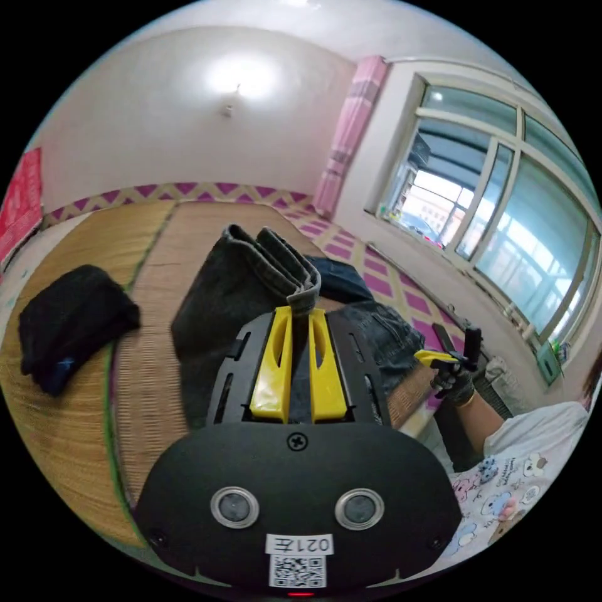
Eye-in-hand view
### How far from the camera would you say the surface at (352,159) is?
4.5 ft

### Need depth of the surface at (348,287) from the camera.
2.2 ft

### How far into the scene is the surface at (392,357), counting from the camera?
1.6 ft

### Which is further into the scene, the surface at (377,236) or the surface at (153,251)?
The surface at (377,236)

